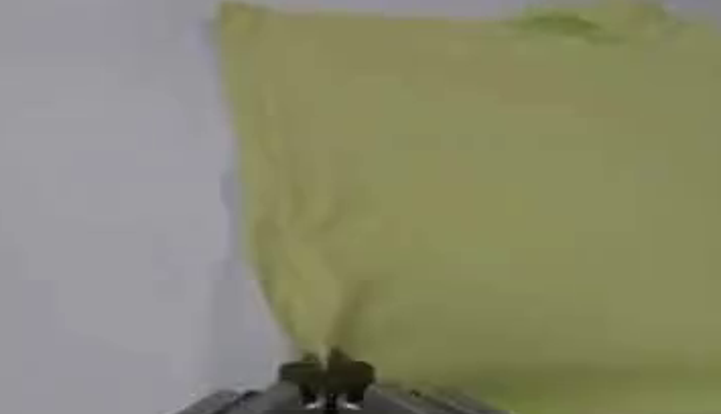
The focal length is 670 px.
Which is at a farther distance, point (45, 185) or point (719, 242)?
point (719, 242)

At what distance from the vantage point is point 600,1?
0.660m

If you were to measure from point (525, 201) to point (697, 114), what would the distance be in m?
0.200

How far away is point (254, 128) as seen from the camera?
1.272 ft

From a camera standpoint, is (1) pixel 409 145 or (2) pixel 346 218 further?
(1) pixel 409 145

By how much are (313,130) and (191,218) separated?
10.6 centimetres

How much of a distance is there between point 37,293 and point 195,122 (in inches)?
6.28

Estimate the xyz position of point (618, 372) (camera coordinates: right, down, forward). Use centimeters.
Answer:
(10.0, 6.5, 27.4)

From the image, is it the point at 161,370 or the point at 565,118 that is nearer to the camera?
the point at 161,370

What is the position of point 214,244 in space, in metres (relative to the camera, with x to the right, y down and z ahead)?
(-0.069, 0.018, 0.307)

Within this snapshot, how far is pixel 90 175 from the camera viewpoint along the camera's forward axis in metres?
0.335

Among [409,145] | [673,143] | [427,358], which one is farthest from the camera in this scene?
[673,143]

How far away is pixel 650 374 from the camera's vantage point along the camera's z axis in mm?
277

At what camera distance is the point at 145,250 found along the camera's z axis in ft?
0.969

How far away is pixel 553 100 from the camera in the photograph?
0.478 m

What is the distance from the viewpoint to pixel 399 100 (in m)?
0.443

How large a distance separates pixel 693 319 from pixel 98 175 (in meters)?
0.289

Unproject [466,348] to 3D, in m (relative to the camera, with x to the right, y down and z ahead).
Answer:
(0.041, 0.056, 0.270)

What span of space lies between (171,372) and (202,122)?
190 millimetres

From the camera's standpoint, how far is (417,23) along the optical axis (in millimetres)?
563

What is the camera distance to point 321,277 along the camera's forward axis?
292 millimetres

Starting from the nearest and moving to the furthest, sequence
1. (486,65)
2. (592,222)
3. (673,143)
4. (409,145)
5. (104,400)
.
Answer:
(104,400)
(592,222)
(409,145)
(673,143)
(486,65)

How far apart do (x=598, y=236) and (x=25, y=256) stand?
0.275m
